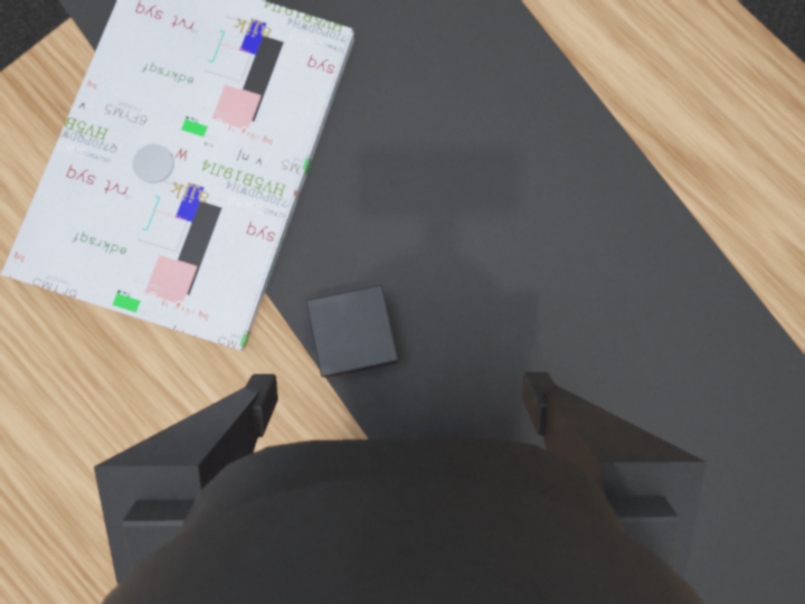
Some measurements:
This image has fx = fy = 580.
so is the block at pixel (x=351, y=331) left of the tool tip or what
Yes.

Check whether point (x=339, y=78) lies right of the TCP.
No.

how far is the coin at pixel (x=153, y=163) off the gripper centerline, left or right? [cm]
left: 12.2

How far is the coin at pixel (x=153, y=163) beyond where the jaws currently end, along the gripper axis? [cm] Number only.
16.4

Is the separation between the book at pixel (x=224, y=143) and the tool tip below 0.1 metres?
No.

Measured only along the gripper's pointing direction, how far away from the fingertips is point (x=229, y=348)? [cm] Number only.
13.7

